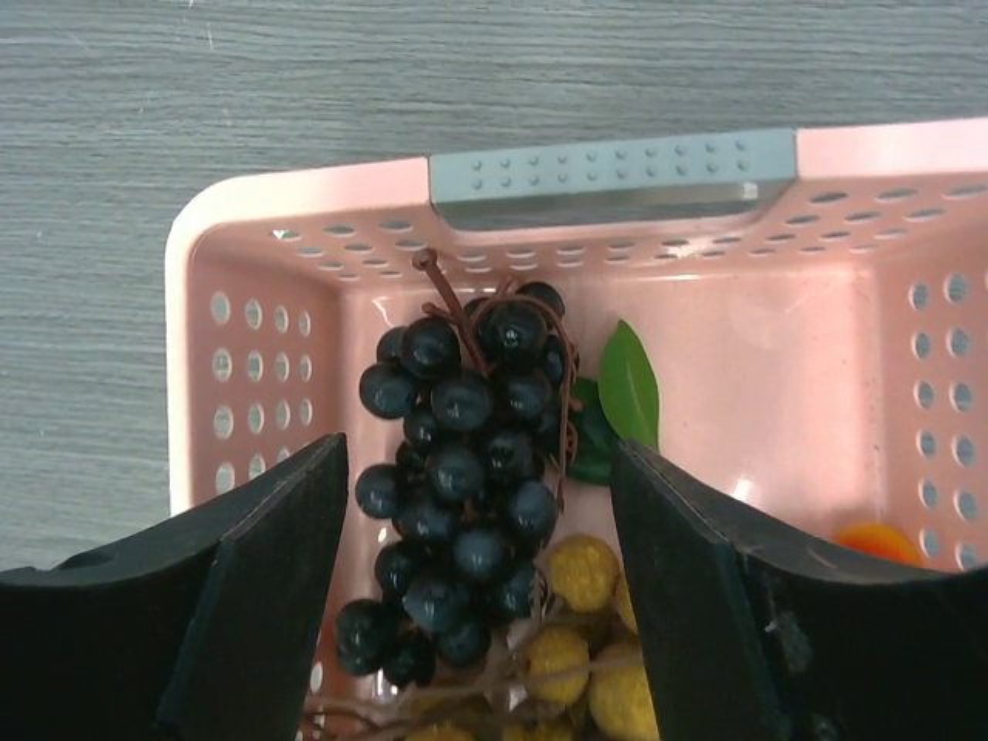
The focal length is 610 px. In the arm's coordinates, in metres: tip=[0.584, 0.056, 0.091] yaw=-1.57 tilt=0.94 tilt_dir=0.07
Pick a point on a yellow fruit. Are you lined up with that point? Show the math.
Yellow fruit: at (581, 559)
Where the gripper would land if it went straight down: (488, 444)
Offset right in the image ≈ 0.027 m
Offset up in the image ≈ -0.032 m
Image right, in the arm's axes = (cos(yaw), sin(yaw)) = (cos(-1.57), sin(-1.57)) = (0.001, -1.000)
Image up, in the arm's axes = (-sin(yaw), cos(yaw)) = (1.000, 0.001)
Move = offset right × image right + offset up × image up = 0.027 × (0.001, -1.000) + (-0.032) × (1.000, 0.001) = (-0.032, -0.027) m
New position = tip + move = (0.584, 0.056) + (-0.032, -0.027) = (0.552, 0.029) m
Distance to move = √((-0.032)² + (-0.027)²) = 0.042 m
Lined up (within 0.02 m)? 0.042 ≥ 0.02, so no
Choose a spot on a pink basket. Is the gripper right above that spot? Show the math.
Pink basket: at (811, 323)
Where the gripper would land if it went straight down: (488, 444)
Offset right in the image ≈ 0.105 m
Offset up in the image ≈ 0.039 m
Image right, in the arm's axes = (cos(yaw), sin(yaw)) = (cos(-1.57), sin(-1.57)) = (0.001, -1.000)
Image up, in the arm's axes = (-sin(yaw), cos(yaw)) = (1.000, 0.001)
Move = offset right × image right + offset up × image up = 0.105 × (0.001, -1.000) + 0.039 × (1.000, 0.001) = (0.039, -0.105) m
New position = tip + move = (0.584, 0.056) + (0.039, -0.105) = (0.623, -0.049) m
Distance to move = √(0.039² + (-0.105)²) = 0.112 m
Lined up (within 0.02 m)? 0.112 ≥ 0.02, so no
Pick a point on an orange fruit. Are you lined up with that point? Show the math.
Orange fruit: at (876, 539)
Where the gripper would land if it went straight down: (488, 444)
Offset right in the image ≈ 0.119 m
Offset up in the image ≈ -0.030 m
Image right, in the arm's axes = (cos(yaw), sin(yaw)) = (cos(-1.57), sin(-1.57)) = (0.001, -1.000)
Image up, in the arm's axes = (-sin(yaw), cos(yaw)) = (1.000, 0.001)
Move = offset right × image right + offset up × image up = 0.119 × (0.001, -1.000) + (-0.030) × (1.000, 0.001) = (-0.030, -0.119) m
New position = tip + move = (0.584, 0.056) + (-0.030, -0.119) = (0.554, -0.063) m
Distance to move = √((-0.030)² + (-0.119)²) = 0.123 m
Lined up (within 0.02 m)? 0.123 ≥ 0.02, so no
